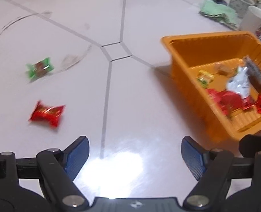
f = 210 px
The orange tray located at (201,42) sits 38.3 cm from the camera.
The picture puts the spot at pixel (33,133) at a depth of 27.9 cm.
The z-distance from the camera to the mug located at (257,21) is 49.4 cm.
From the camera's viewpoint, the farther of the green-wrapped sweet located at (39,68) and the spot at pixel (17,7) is the spot at pixel (17,7).
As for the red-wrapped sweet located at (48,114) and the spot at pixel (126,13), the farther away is the spot at pixel (126,13).
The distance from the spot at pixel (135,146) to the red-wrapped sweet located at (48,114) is 13.1 cm.
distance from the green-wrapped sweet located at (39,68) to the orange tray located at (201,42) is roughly 30.2 cm
